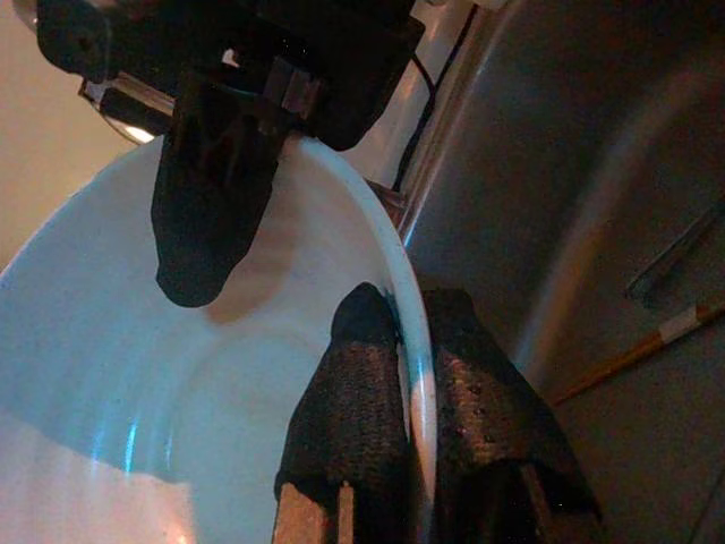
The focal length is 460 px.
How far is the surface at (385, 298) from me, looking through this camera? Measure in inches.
~3.4 in
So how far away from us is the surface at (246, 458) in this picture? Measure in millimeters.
~142 mm
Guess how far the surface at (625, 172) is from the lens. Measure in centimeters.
~41.8 cm
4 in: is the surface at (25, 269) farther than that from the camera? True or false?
True
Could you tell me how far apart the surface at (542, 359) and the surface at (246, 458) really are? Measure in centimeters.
~35.1 cm
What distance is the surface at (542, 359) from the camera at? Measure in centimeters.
~42.5 cm
